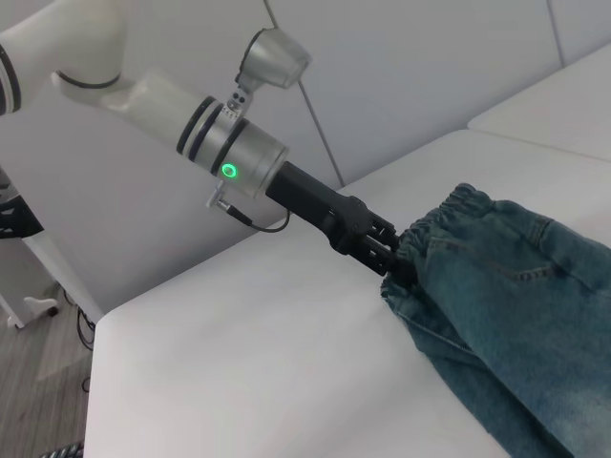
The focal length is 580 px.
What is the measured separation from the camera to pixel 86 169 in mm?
753

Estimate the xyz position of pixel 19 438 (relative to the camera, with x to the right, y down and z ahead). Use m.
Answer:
(-1.084, 0.772, 2.162)

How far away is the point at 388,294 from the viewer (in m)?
0.520

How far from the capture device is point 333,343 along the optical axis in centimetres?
51.7

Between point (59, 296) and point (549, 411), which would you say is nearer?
point (549, 411)

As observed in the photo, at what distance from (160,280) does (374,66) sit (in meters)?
0.428

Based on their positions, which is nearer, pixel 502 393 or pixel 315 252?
pixel 502 393

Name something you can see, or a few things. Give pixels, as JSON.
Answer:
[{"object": "gathered waistband", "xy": [449, 219]}]

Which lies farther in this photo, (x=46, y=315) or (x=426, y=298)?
(x=46, y=315)

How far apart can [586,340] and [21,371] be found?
9.227ft

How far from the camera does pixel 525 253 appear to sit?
1.577 feet

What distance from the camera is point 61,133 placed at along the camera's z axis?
72.8 centimetres

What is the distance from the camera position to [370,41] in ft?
2.549

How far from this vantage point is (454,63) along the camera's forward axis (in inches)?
32.40

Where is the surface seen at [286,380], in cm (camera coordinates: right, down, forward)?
(-2.2, 12.9, 49.9)

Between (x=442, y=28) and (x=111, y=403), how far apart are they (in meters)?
0.626

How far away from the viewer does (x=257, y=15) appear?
0.725 meters

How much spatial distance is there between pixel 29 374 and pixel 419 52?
248.1 cm
